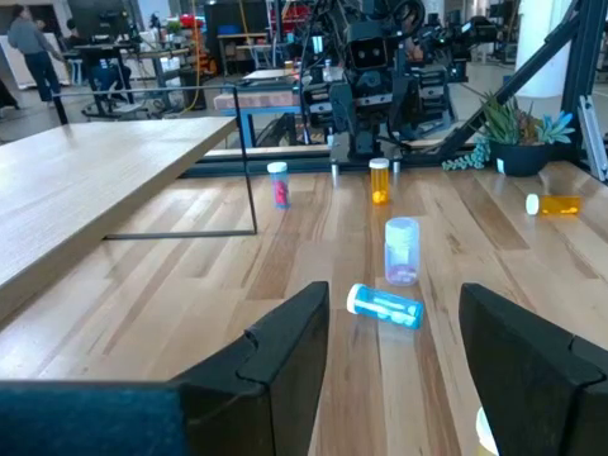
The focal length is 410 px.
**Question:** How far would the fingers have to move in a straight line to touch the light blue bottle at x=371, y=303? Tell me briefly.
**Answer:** My estimate: 9.9 inches.

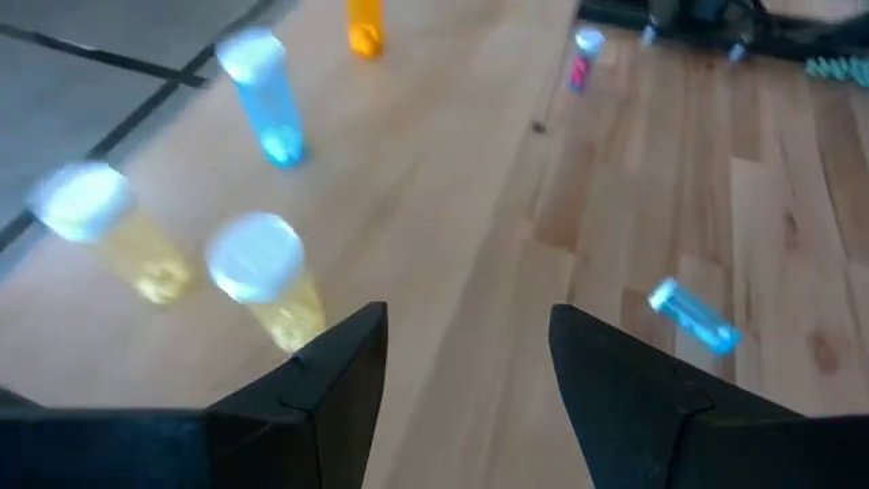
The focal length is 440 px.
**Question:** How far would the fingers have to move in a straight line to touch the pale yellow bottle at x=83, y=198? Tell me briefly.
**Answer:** My estimate: 5.4 inches.

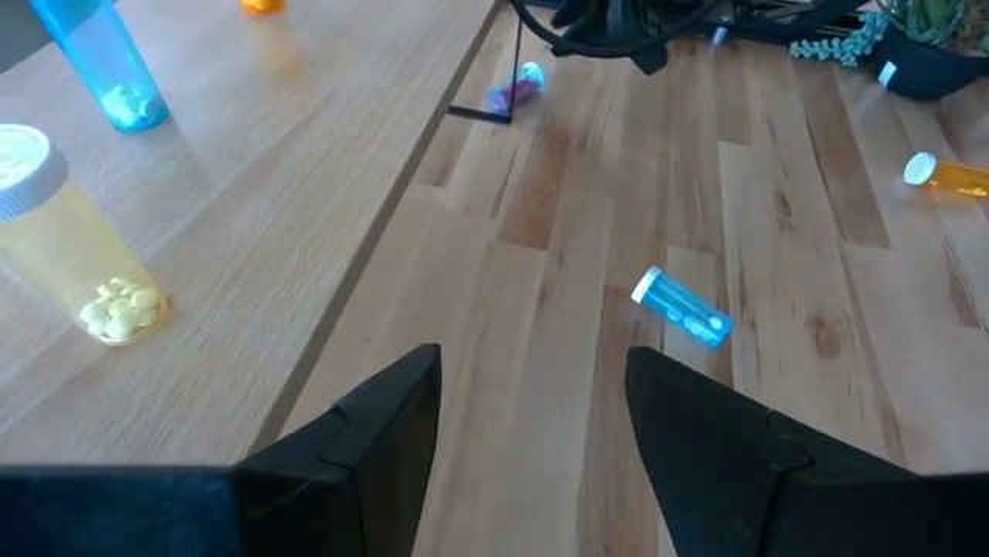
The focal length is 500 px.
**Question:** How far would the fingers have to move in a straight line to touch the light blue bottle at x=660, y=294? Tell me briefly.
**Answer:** My estimate: 9.6 inches.

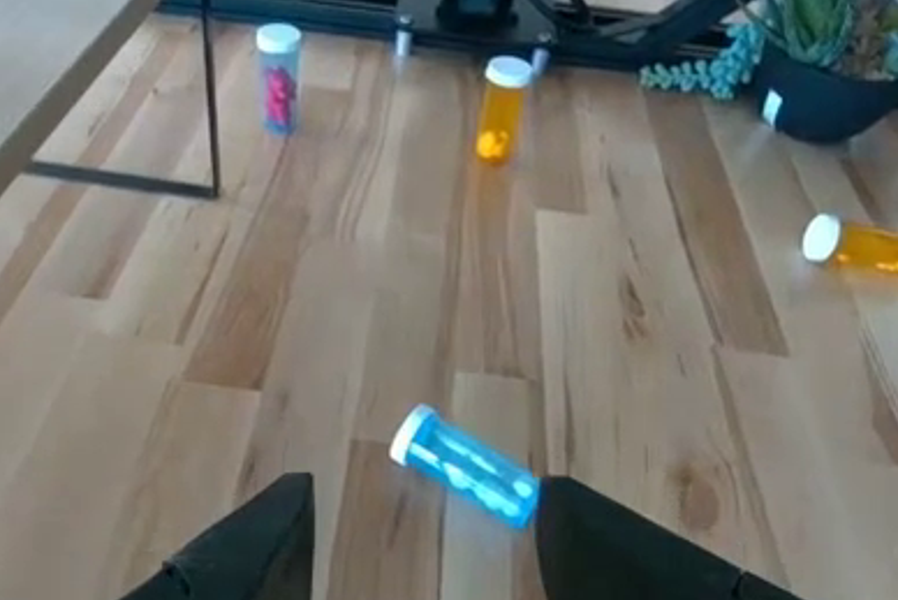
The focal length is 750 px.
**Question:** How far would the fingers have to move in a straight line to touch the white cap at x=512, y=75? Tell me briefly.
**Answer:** My estimate: 16.1 inches.

